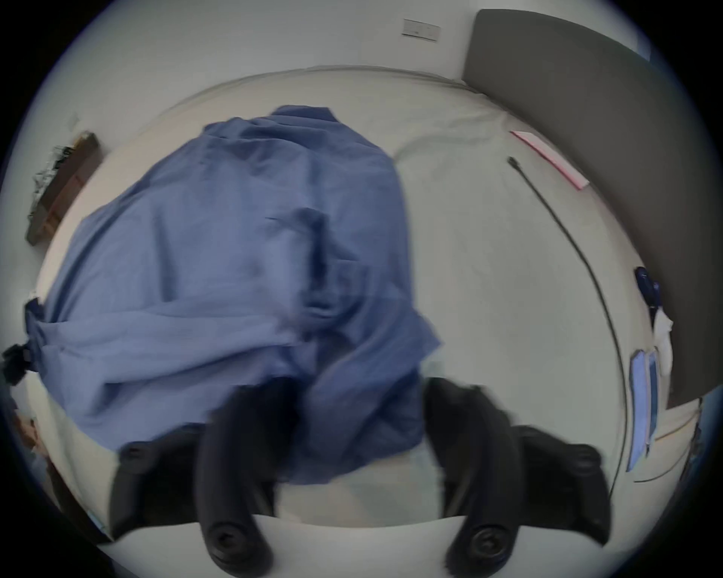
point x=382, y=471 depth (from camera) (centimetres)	8
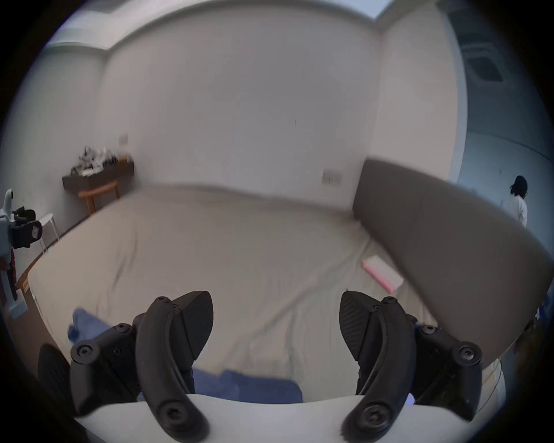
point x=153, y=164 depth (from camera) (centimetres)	126
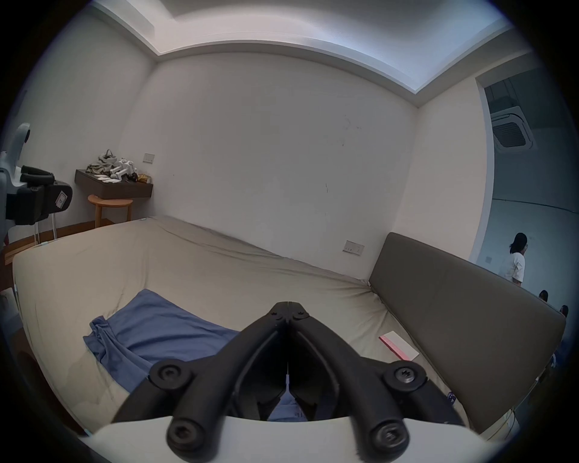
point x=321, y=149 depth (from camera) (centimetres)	125
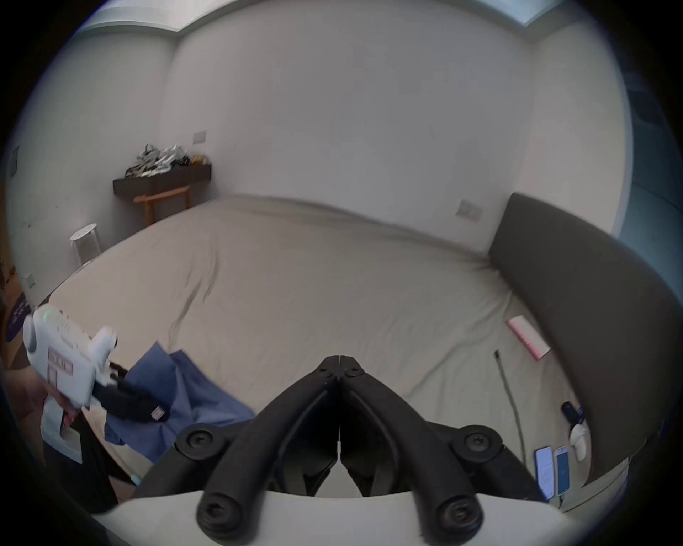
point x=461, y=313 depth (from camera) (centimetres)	60
